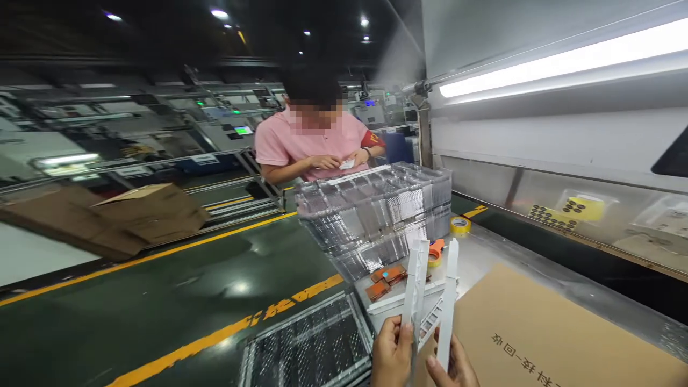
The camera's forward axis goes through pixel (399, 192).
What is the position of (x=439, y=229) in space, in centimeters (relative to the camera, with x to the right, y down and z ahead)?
(19.5, 23.6, 82.8)

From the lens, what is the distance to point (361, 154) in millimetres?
773

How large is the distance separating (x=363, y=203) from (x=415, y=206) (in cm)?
20.4

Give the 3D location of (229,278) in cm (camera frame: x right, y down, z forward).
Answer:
(-184.1, 122.4, 185.3)

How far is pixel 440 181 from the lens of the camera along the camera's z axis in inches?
25.71

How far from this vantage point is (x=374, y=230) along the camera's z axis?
604 mm

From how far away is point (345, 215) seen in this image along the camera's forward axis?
52.0 centimetres

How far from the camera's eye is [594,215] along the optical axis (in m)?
0.494

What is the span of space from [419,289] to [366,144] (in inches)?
33.82

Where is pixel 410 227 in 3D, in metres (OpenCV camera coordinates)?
(0.046, 0.183, 0.693)

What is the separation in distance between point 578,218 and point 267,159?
1.164 m

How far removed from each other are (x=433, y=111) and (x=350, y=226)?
0.764 meters

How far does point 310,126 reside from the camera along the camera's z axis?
58.9 cm

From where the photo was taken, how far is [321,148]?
74.8 cm

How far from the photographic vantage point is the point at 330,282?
1.436 m

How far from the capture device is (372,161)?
2911mm

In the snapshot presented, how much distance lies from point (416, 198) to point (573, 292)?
0.695 meters

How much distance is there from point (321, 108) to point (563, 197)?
35.41 inches
